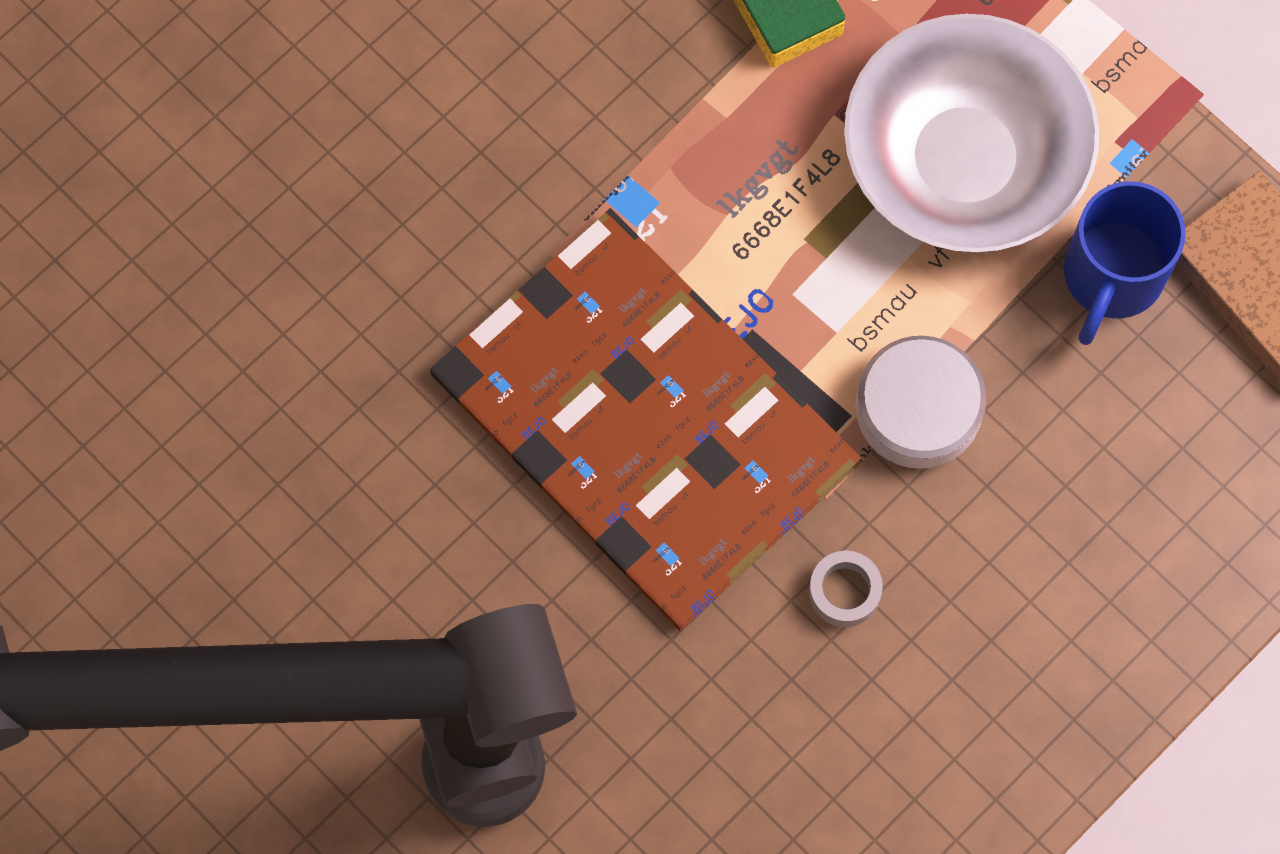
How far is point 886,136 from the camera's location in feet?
6.909

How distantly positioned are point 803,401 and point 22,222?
1.807 ft

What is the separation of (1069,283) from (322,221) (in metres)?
0.512

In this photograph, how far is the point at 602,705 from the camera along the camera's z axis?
2011 millimetres

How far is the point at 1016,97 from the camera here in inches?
83.25

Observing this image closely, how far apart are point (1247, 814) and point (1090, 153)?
958 millimetres

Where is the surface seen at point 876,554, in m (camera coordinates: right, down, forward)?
(0.157, 0.085, 2.038)

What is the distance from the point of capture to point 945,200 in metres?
2.100

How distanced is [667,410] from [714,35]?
0.918 ft

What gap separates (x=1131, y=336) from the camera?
6.818 ft

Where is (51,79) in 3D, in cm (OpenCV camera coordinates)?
(-41.0, -24.2, 213.4)

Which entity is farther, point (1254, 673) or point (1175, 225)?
point (1254, 673)

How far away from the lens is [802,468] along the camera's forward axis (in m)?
2.038

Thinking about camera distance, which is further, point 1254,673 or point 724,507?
point 1254,673

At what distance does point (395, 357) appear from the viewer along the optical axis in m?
2.077

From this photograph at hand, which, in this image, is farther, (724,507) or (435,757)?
(724,507)

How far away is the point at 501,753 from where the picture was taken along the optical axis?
1.841m
